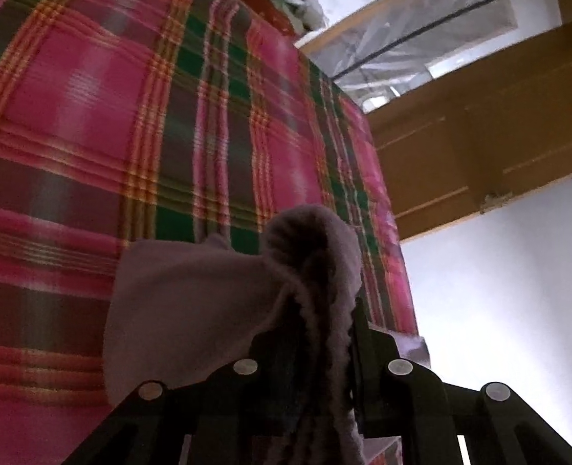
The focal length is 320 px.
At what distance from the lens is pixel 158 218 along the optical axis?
9.00 inches

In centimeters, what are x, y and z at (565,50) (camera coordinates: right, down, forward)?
(158.8, -107.5, 105.2)

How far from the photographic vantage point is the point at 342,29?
1.241 metres

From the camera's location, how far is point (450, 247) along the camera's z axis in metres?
1.509

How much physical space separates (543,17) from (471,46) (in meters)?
0.596

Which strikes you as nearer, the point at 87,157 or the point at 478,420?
the point at 478,420

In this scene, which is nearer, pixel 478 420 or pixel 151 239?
pixel 478 420

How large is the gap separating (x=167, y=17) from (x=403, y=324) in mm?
565

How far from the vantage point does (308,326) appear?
0.103 m

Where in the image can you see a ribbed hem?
(321,281)

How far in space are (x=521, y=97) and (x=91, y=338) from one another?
1906 millimetres

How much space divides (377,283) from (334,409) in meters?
0.401

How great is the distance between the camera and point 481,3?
1178 millimetres

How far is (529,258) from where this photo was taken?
46.37 inches

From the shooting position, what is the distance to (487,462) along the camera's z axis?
1.80 inches

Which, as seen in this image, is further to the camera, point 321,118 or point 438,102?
point 438,102

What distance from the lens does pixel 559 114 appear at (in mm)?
1040

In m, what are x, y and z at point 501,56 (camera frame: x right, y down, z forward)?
(1.292, -1.095, 1.378)
